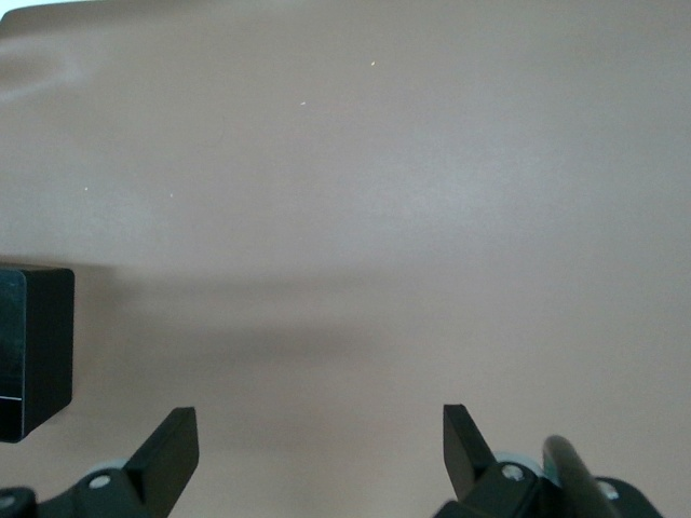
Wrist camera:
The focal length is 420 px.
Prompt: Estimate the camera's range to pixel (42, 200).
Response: 65 centimeters

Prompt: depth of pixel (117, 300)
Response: 65 centimeters

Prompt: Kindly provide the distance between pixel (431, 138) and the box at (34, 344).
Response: 62 centimeters

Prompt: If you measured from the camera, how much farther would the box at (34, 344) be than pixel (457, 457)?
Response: 43 centimeters

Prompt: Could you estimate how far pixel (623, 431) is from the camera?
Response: 60 centimeters

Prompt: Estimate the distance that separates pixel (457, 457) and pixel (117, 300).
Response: 65 centimeters

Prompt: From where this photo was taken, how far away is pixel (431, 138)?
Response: 59 centimeters

